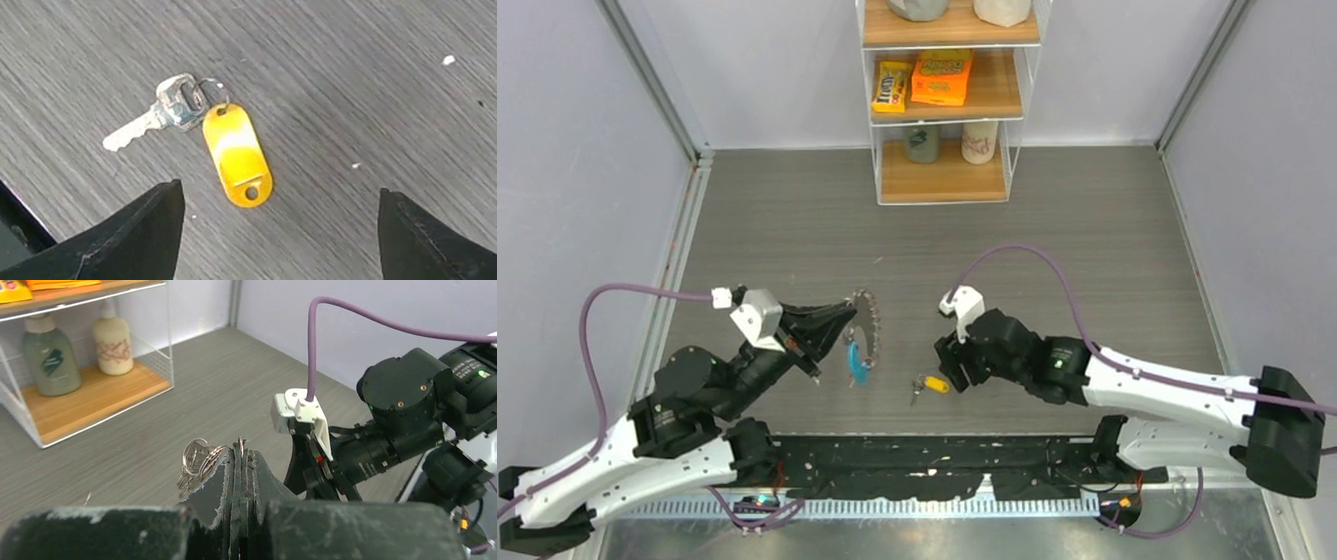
[request] For alignment with the key seen at (159, 113), what lateral step should the arm take in cm? Use a full sentence.
[reply] In the left-right direction, the key seen at (159, 113) is displaced from the claw by 5.6 cm left.
[request] Along the approach axis only, how far from the fingertips to the key seen at (159, 113) in cm? Use a full sentence.
[reply] Counting only the direction the gripper points, the key seen at (159, 113) is ahead of the jaw tips by 8.5 cm.
